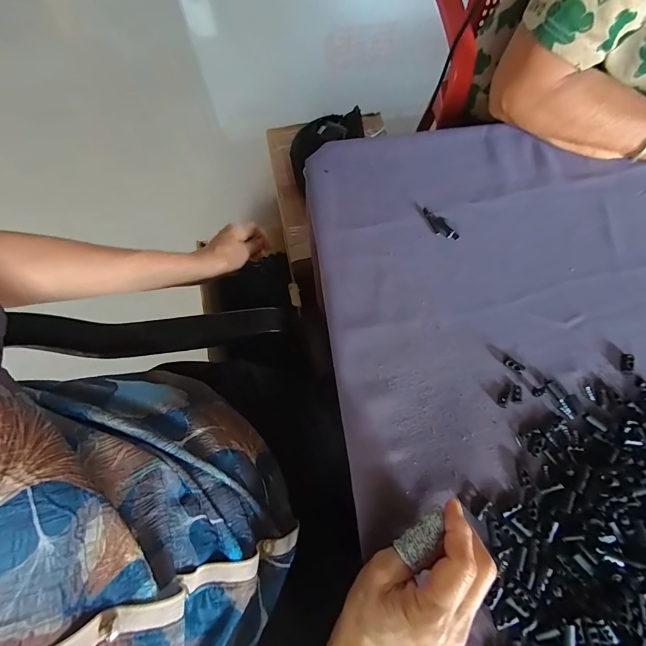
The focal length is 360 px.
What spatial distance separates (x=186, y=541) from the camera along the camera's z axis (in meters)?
0.260

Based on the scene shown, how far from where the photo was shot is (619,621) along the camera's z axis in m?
0.253

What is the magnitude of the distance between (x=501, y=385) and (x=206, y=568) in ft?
0.964

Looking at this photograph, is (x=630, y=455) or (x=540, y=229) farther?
(x=540, y=229)

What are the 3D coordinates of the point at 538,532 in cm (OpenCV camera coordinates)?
(17.6, 17.1, 29.1)

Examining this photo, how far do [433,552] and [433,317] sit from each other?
20.4cm

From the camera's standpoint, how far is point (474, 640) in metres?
0.275

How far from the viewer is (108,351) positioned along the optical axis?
37.9 centimetres

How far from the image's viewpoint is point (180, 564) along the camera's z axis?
250 mm

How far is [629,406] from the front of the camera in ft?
1.073

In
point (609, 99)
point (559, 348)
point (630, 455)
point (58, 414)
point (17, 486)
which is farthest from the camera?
point (609, 99)

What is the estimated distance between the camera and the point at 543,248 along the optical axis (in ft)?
1.280

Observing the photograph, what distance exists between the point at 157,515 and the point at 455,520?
0.201 meters

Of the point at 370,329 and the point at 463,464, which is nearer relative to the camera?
the point at 463,464

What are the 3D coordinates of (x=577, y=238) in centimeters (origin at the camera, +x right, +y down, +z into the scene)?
(28.3, -9.4, 39.5)

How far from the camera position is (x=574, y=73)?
1.271 feet

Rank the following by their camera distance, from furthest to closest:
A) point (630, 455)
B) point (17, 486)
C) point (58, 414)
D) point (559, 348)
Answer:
point (559, 348) → point (630, 455) → point (58, 414) → point (17, 486)

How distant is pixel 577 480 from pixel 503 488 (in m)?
0.059

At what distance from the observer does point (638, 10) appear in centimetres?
35.8

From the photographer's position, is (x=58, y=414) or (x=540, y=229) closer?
(x=58, y=414)

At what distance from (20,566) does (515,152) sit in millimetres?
567

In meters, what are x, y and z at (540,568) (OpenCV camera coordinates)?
(0.172, 0.194, 0.281)
